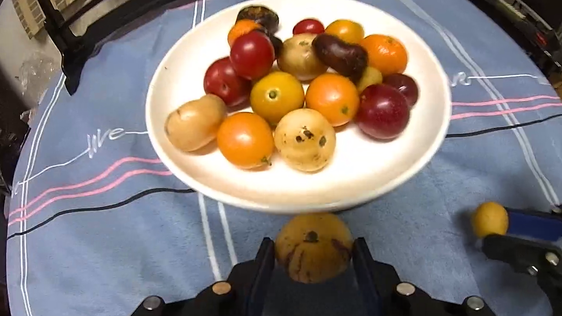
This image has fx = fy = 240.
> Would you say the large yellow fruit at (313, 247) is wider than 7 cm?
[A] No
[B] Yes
[A] No
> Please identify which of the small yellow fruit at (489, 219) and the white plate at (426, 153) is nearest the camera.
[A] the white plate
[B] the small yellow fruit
[B] the small yellow fruit
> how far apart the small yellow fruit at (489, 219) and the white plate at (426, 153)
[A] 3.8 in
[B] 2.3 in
[B] 2.3 in
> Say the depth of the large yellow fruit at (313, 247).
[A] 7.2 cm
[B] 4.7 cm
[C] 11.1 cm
[C] 11.1 cm
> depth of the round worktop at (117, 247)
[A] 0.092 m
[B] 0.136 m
[B] 0.136 m
